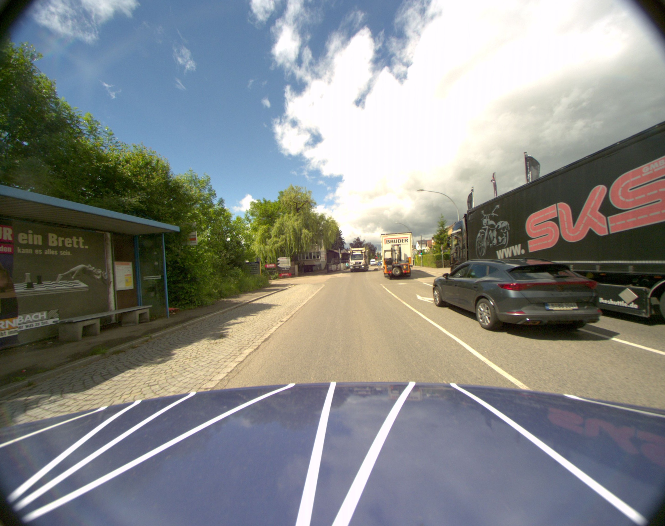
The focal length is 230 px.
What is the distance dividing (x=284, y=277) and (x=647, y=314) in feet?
106

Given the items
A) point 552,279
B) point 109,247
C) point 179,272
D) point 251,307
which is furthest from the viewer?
point 251,307

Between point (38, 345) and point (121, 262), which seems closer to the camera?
point (38, 345)

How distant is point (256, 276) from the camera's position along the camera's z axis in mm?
20589

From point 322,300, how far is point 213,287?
19.4 feet

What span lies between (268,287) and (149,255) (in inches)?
426

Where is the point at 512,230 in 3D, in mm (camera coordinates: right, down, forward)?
(6689, -1320, 8758)

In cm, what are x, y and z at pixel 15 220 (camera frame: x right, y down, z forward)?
(-595, -83, 436)

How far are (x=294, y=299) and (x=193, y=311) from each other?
415cm

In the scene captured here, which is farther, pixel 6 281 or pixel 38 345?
pixel 38 345

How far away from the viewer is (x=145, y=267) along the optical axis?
752 centimetres

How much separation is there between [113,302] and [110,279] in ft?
2.17

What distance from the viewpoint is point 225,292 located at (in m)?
12.8

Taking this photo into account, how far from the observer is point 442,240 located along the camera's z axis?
42.0 meters

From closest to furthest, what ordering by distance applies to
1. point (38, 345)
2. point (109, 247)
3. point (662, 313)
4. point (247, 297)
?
point (662, 313)
point (38, 345)
point (109, 247)
point (247, 297)

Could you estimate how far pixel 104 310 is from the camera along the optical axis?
637 cm

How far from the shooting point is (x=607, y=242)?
5.43 meters

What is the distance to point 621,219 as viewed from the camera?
16.9 feet

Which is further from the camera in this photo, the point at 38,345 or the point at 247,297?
the point at 247,297

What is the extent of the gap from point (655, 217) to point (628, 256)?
0.91 m

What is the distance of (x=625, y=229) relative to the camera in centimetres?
509

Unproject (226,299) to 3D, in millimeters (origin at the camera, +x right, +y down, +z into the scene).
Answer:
(-5722, 1822, 12419)

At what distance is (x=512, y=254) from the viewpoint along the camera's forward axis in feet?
28.9
